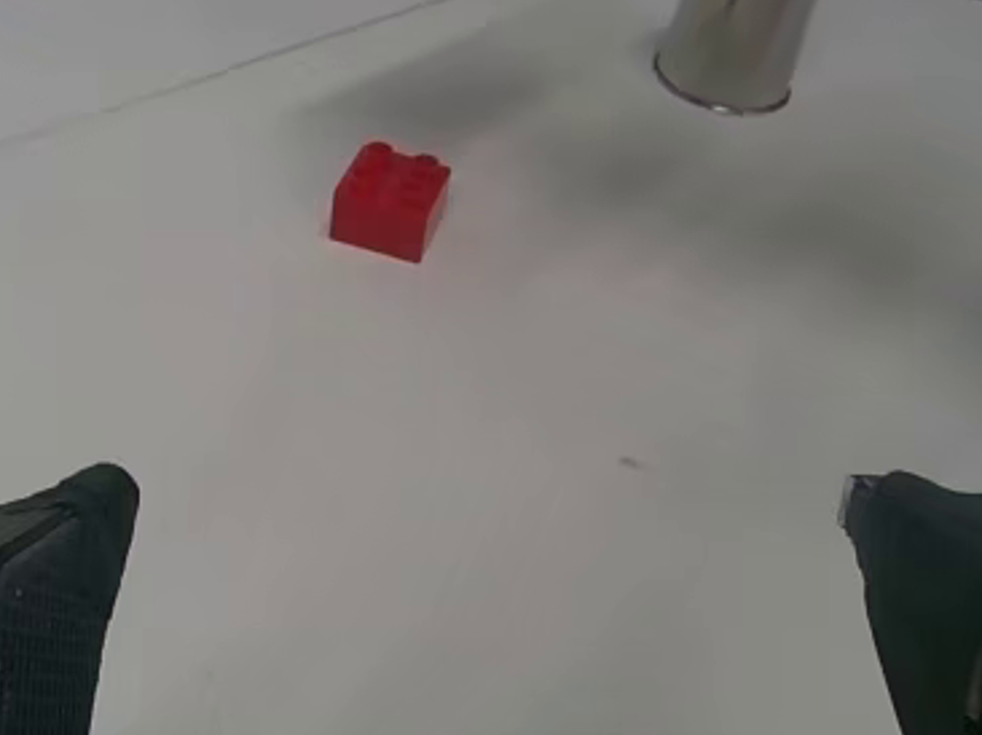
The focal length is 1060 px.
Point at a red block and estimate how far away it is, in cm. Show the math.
Pixel: (387, 199)
Edge pixels: (335, 185), (441, 215)
Span in pixels = √((441 − 335)² + (215 − 185)²) = 110 px
Physical span ≈ 3.4 cm
Depth = focal length × physical span ÷ span in pixels = 1060 × 3.4 ÷ 110 = 32.8 cm
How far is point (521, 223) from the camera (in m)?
0.361
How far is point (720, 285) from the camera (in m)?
0.351
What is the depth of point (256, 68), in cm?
40.3
